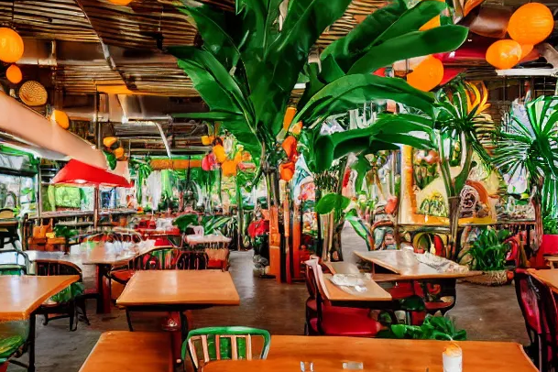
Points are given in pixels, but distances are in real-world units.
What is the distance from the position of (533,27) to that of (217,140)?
5.96 metres

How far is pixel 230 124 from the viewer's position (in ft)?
5.67

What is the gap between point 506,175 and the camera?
8071 millimetres

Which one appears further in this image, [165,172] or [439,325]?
[165,172]

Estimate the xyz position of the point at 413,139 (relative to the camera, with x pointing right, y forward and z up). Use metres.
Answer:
(0.55, 1.64, 0.19)

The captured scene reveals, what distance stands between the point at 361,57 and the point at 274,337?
4.35 ft

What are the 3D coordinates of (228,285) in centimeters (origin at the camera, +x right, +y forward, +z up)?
(-37, 287, -74)

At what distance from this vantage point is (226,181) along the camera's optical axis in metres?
16.3

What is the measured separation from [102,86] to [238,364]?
5636 mm

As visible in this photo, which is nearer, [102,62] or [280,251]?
[102,62]

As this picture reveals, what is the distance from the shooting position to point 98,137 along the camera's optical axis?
24.8ft

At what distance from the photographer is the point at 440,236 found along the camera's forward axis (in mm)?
7045

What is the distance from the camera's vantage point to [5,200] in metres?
11.0

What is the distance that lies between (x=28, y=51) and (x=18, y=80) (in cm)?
35

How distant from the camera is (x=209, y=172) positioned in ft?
53.8

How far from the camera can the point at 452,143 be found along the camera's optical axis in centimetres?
734

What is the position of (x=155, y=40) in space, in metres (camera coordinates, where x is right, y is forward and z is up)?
(-1.19, 3.80, 1.39)

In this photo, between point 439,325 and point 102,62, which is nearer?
point 439,325

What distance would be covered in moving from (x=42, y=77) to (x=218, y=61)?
221 inches

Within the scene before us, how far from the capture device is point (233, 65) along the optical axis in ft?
4.79

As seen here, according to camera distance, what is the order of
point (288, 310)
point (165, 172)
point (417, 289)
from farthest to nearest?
point (165, 172)
point (288, 310)
point (417, 289)

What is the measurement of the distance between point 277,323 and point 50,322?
2582 mm

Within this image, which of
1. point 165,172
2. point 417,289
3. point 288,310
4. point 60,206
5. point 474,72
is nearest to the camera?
point 417,289
